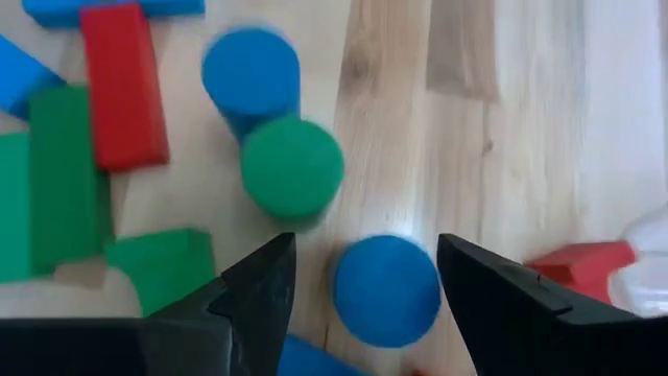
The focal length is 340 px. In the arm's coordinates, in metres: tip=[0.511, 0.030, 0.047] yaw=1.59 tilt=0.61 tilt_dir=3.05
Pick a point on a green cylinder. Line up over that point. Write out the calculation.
Green cylinder: at (293, 168)
Spot straight below the gripper: (375, 246)
Gap right in the picture ≈ -0.026 m
Gap up in the picture ≈ 0.020 m
Picture right, in the arm's axes = (cos(yaw), sin(yaw)) = (cos(1.59), sin(1.59)) = (-0.019, 1.000)
Picture up, in the arm's axes = (-sin(yaw), cos(yaw)) = (-1.000, -0.019)
Move = gap right × picture right + gap up × picture up = -0.026 × (-0.019, 1.000) + 0.020 × (-1.000, -0.019) = (-0.020, -0.026) m
Goal = tip + move = (0.511, 0.030) + (-0.020, -0.026) = (0.491, 0.004) m
Length of the move = √((-0.020)² + (-0.026)²) = 0.033 m
Lined up already (within 0.02 m)? 0.033 ≥ 0.02, so no
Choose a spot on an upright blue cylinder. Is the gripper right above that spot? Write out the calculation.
Upright blue cylinder: at (388, 290)
Spot straight below the gripper: (375, 246)
Gap right in the picture ≈ 0.002 m
Gap up in the picture ≈ -0.013 m
Picture right, in the arm's axes = (cos(yaw), sin(yaw)) = (cos(1.59), sin(1.59)) = (-0.019, 1.000)
Picture up, in the arm's axes = (-sin(yaw), cos(yaw)) = (-1.000, -0.019)
Move = gap right × picture right + gap up × picture up = 0.002 × (-0.019, 1.000) + (-0.013) × (-1.000, -0.019) = (0.013, 0.002) m
Goal = tip + move = (0.511, 0.030) + (0.013, 0.002) = (0.524, 0.032) m
Length of the move = √(0.013² + 0.002²) = 0.013 m
Lined up (within 0.02 m)? 0.013 < 0.02, so yes
